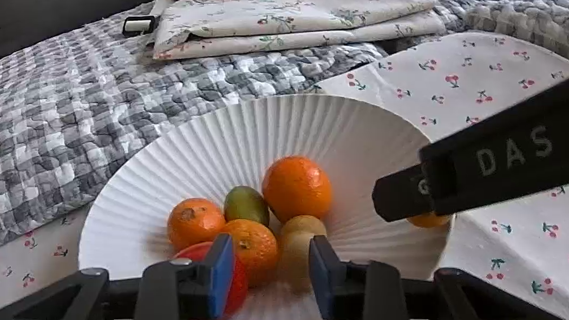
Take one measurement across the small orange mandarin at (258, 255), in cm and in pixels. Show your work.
Real size ~ 3.6 cm
Opposite edges: (240, 219), (271, 279)
Size in the image = sqrt((271 - 240)**2 + (279 - 219)**2) = 68 px
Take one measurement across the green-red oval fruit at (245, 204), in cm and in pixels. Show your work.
Real size ~ 2.6 cm
Opposite edges: (225, 201), (267, 208)
Size in the image = sqrt((267 - 225)**2 + (208 - 201)**2) = 43 px
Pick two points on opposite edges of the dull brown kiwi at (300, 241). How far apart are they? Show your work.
Real size ~ 3.9 cm
Opposite edges: (287, 285), (308, 215)
Size in the image = sqrt((308 - 287)**2 + (285 - 215)**2) = 73 px
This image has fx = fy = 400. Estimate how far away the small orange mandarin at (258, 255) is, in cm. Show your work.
Depth = focal length * real size / size in the image = 400 * 3.6 / 68 = 21.2 cm
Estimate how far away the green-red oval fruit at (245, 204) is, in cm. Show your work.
Depth = focal length * real size / size in the image = 400 * 2.6 / 43 = 24.2 cm
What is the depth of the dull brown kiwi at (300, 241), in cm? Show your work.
Depth = focal length * real size / size in the image = 400 * 3.9 / 73 = 21.4 cm
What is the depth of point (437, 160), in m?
0.10
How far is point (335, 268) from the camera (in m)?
0.11
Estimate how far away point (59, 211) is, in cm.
29.0
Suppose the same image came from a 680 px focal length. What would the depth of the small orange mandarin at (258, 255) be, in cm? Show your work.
Depth = focal length * real size / size in the image = 680 * 3.6 / 68 = 36.0 cm
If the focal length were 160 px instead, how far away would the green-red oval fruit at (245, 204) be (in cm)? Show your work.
Depth = focal length * real size / size in the image = 160 * 2.6 / 43 = 9.7 cm
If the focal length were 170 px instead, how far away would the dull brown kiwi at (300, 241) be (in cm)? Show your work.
Depth = focal length * real size / size in the image = 170 * 3.9 / 73 = 9.1 cm
